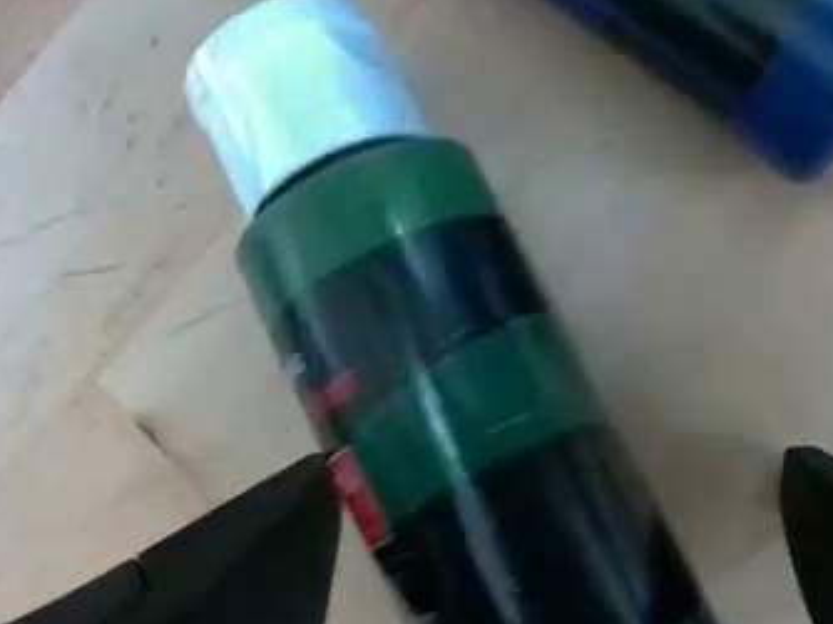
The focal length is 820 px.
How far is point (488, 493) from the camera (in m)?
0.084
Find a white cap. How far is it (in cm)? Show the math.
Pixel: (297, 93)
Edge pixels: (209, 135), (385, 47)
Apparent size = sqrt((385 - 209)^2 + (135 - 47)^2) = 197 px
Actual size: about 2.4 cm
Distance = focal length * actual size / apparent size = 820 * 2.4 / 197 = 10.0 cm
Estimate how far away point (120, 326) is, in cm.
12.5
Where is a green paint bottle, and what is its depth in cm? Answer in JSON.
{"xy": [491, 483], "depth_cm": 8.4}
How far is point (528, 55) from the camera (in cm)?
11.8
